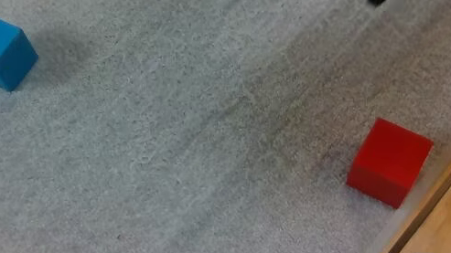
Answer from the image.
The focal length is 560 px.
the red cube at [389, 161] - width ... 4 centimetres
